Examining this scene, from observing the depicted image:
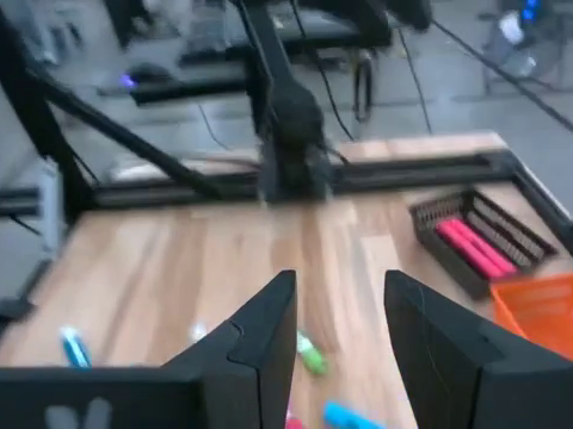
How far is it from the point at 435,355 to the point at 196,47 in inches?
45.30

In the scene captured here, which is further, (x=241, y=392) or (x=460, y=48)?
(x=460, y=48)

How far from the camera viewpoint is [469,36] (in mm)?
3865

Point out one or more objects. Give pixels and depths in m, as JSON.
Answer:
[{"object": "green marker", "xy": [310, 355], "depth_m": 0.402}]

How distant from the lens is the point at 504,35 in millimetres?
2949

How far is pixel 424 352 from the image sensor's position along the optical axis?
0.253ft

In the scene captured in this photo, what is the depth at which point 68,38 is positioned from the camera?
309.9cm

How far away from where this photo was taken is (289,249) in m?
0.551

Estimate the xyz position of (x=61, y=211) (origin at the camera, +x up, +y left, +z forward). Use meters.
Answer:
(0.004, 0.345, 0.608)

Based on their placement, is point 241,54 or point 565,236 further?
point 241,54

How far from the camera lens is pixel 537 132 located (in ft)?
8.014

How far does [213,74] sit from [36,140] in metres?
0.506

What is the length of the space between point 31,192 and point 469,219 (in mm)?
730

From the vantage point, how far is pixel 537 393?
45mm

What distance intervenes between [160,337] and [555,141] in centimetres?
270.0

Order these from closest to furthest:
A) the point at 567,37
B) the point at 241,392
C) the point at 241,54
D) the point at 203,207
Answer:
the point at 241,392 → the point at 203,207 → the point at 241,54 → the point at 567,37

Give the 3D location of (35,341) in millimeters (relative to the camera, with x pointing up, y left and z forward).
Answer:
(-151, 298, 470)

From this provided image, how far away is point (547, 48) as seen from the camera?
285.4 centimetres
